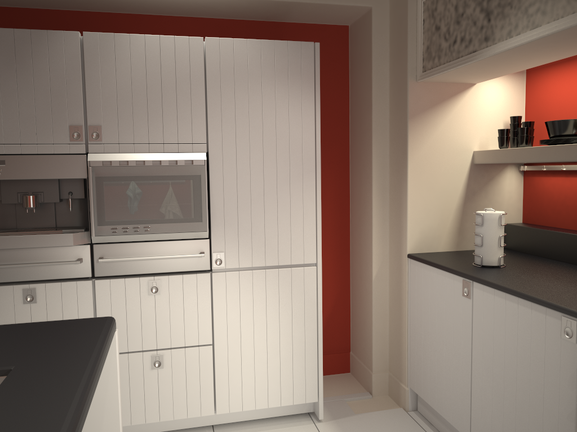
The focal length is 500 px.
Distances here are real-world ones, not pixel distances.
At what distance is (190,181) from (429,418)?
2.01 m

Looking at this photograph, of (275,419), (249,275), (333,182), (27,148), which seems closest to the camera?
(27,148)

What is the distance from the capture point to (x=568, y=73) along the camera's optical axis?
2877 millimetres

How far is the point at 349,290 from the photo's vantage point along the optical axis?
3808 millimetres

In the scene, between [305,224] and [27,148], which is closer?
[27,148]

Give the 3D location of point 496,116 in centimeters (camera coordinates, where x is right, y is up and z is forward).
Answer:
(133, 62, 319)

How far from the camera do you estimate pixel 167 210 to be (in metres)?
2.71

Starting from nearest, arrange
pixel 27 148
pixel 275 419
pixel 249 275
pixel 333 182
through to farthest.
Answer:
pixel 27 148, pixel 249 275, pixel 275 419, pixel 333 182

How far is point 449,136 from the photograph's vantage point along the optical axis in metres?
3.13

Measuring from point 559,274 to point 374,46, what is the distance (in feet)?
5.83

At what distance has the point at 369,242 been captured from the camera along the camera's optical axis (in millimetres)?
3413

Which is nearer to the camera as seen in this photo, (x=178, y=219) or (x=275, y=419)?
(x=178, y=219)

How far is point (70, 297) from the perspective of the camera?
2650mm

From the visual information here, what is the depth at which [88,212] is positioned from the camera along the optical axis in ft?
8.68

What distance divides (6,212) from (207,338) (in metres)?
1.31

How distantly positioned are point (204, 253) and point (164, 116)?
2.56 feet

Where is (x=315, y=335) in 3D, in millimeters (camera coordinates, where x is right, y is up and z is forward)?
(164, -734, 2991)

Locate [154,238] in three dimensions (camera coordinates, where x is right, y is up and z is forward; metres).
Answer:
(-0.73, -0.14, 2.71)

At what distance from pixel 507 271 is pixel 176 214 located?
5.76 ft

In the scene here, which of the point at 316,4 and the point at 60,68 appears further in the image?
the point at 316,4

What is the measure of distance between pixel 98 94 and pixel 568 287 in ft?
8.01

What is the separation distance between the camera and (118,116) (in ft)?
8.64

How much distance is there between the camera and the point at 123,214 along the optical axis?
266 cm
